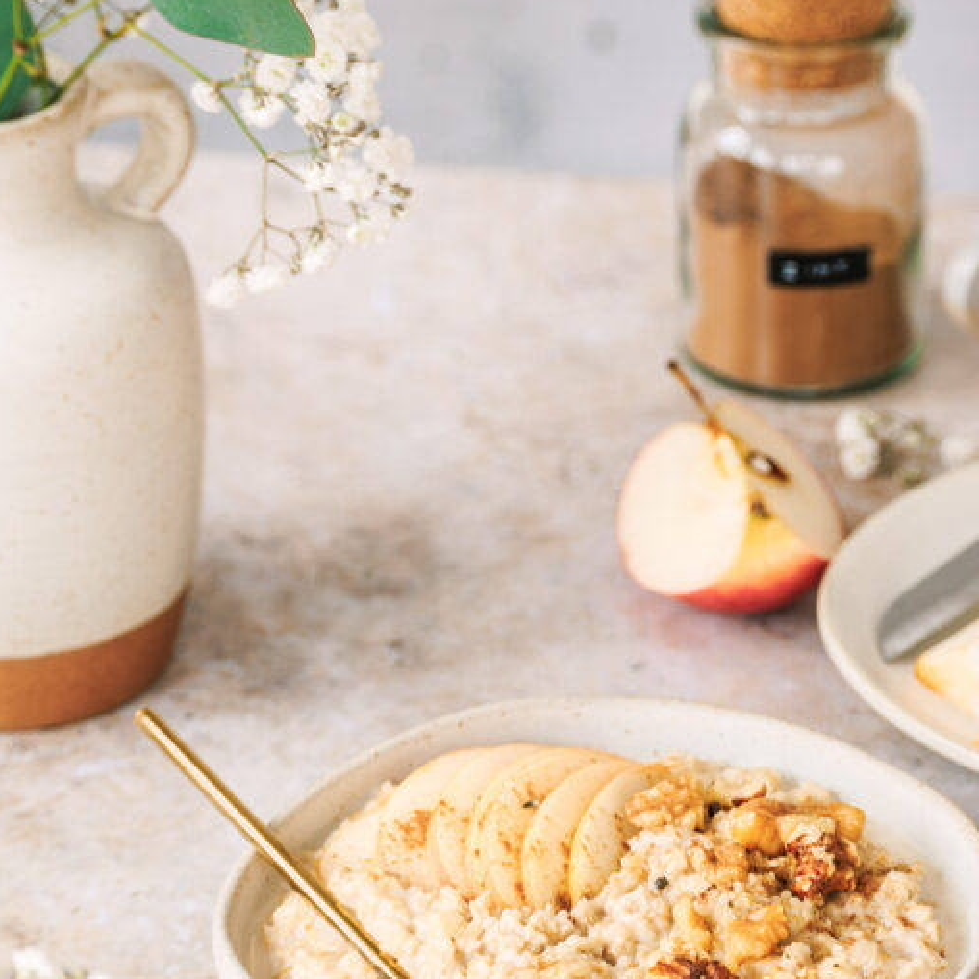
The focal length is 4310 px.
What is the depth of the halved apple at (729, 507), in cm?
117.1
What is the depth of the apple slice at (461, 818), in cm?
105.1
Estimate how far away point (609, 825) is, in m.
1.043
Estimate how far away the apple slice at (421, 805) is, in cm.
105.0
